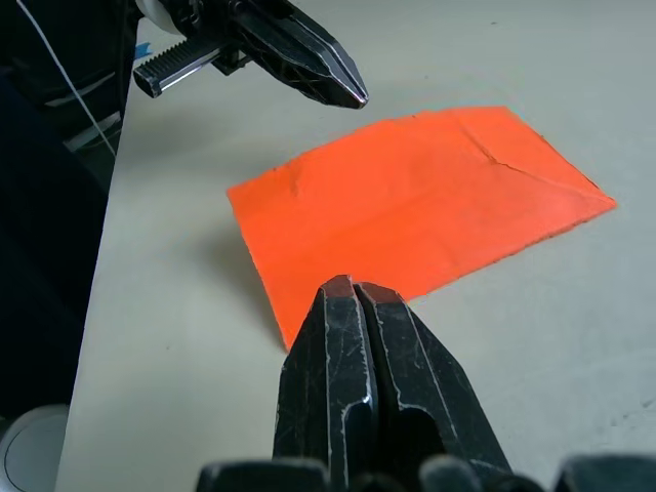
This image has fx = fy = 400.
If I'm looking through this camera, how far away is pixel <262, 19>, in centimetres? about 18.8 cm
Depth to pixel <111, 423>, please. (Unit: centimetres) about 15.2 cm
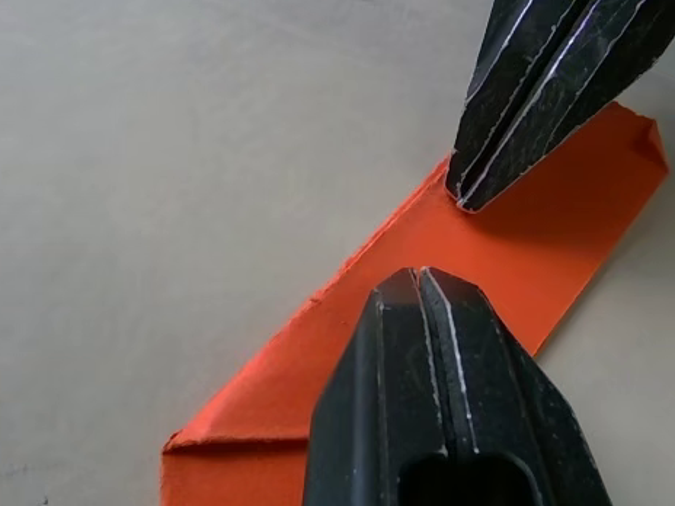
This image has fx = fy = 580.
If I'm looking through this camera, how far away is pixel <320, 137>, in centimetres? about 12.0 cm
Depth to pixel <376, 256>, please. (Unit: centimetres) about 10.7 cm
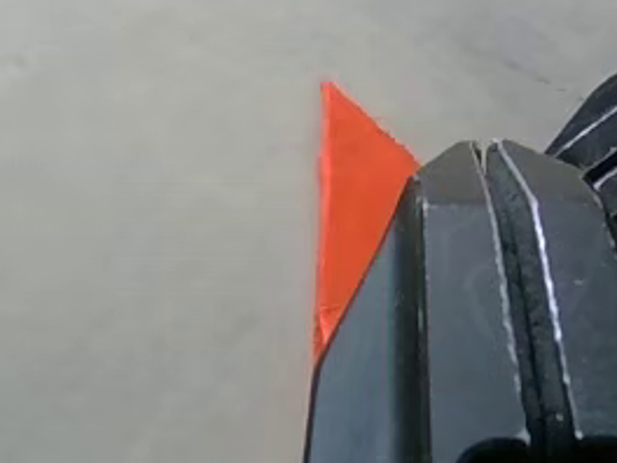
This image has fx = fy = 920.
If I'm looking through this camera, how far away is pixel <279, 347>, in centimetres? about 16.4 cm
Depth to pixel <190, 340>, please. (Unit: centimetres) about 16.3 cm
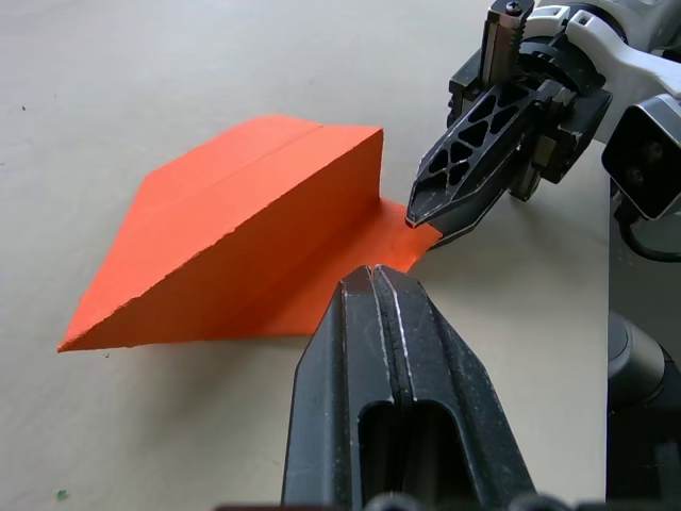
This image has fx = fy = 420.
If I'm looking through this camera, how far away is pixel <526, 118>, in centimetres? about 17.5 cm
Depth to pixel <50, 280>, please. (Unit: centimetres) about 14.4 cm
